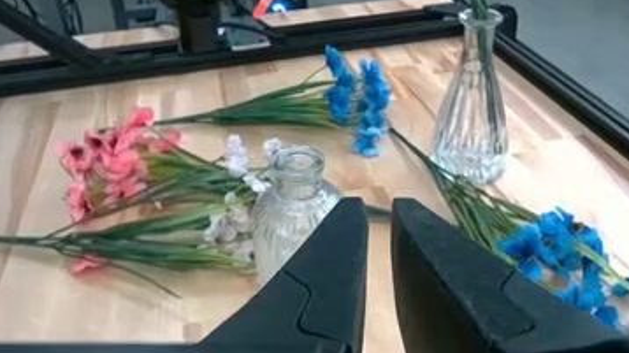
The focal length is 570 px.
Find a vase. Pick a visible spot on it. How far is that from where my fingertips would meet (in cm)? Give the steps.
Where the fingertips would meet: pixel (386, 227), depth: about 10.9 cm
Vase: pixel (471, 137), depth: about 43.3 cm
Ahead = object depth - fingertip depth = 43.3 - 10.9 = 32.4 cm
Right of the fingertips: about 9.7 cm
Down from the fingertips: about -1.3 cm
Distance = sqrt(ahead^2 + right^2 + down^2) = sqrt(32.4^2 + 9.7^2 + (-1.3)^2) = 33.8 cm
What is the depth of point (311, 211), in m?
0.301
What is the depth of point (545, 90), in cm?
57.5
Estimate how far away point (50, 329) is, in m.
0.354
